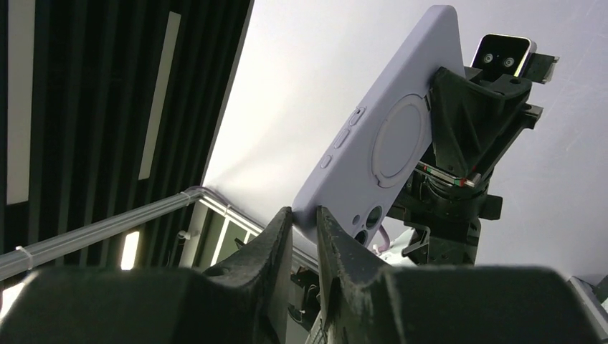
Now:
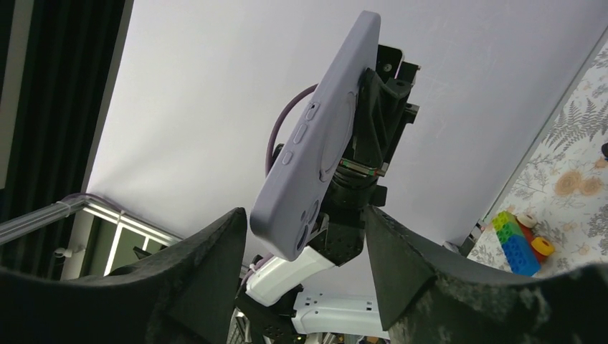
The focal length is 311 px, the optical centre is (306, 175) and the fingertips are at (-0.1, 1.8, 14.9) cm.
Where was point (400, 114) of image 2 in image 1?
[509, 117]
